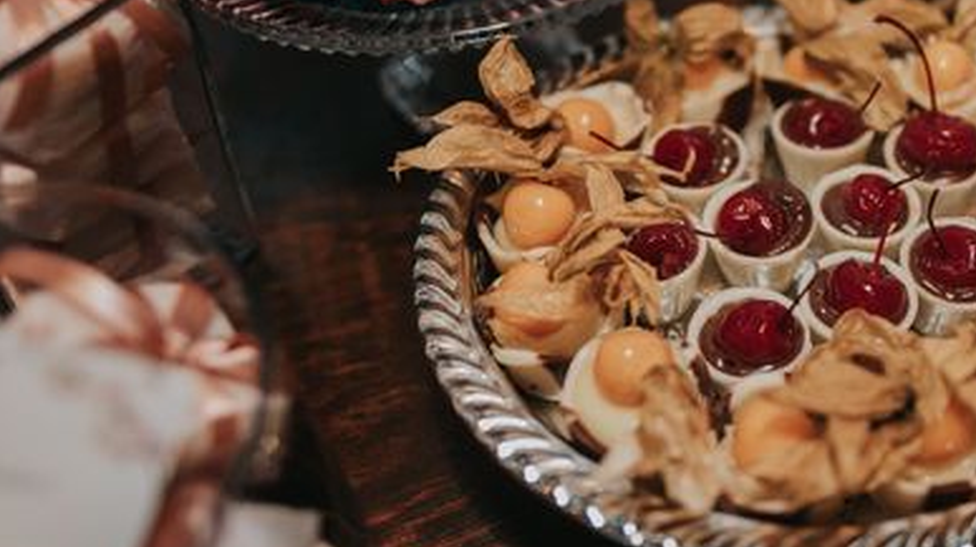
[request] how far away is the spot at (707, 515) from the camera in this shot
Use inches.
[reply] It's 21.7 inches away.
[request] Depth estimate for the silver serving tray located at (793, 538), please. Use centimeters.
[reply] It's roughly 54.6 centimeters from the lens.
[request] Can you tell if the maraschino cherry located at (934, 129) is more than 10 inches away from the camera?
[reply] yes
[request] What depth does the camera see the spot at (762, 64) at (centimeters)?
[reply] It's about 71.1 centimeters away.
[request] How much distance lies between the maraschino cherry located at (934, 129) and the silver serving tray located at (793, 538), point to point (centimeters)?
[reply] Around 19.0 centimeters.
